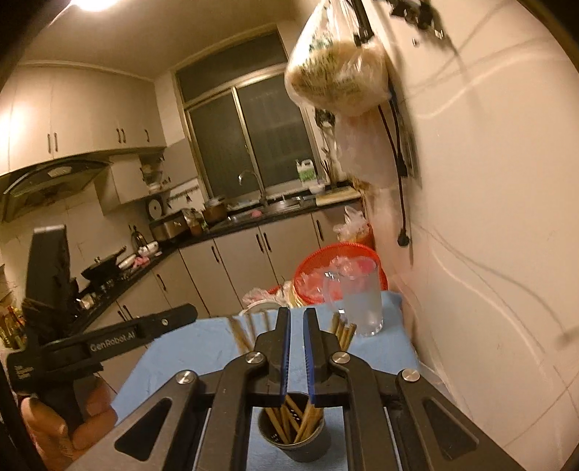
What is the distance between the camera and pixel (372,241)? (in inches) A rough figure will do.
roughly 49 in

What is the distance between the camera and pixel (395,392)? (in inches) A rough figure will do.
roughly 2 in

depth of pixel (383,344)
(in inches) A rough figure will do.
roughly 15 in

